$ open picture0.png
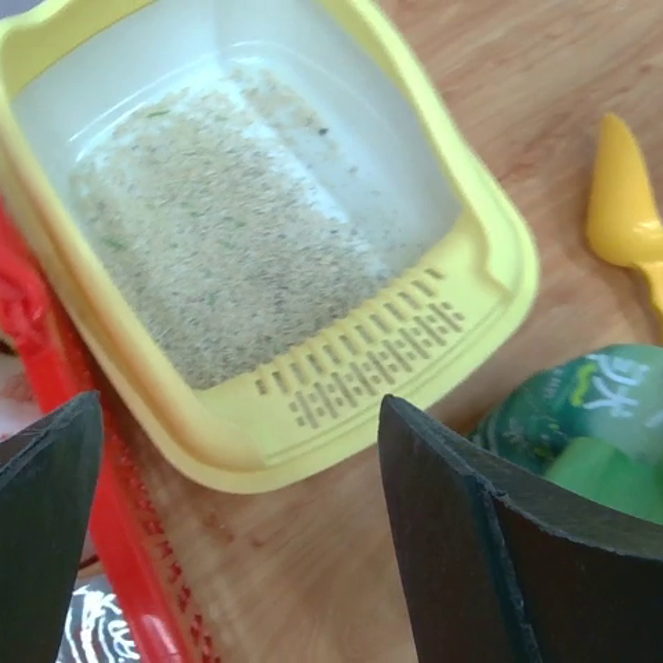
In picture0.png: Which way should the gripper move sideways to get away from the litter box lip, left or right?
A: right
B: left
A
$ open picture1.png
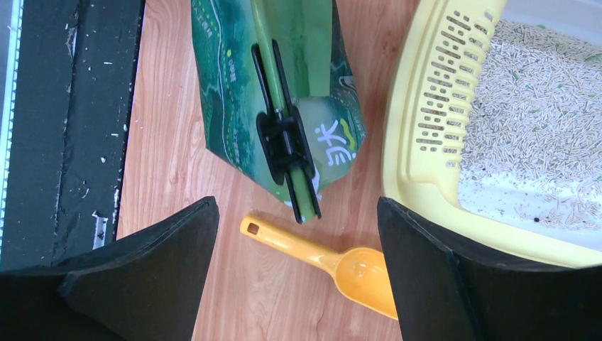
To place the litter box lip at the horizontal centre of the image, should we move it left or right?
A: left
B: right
A
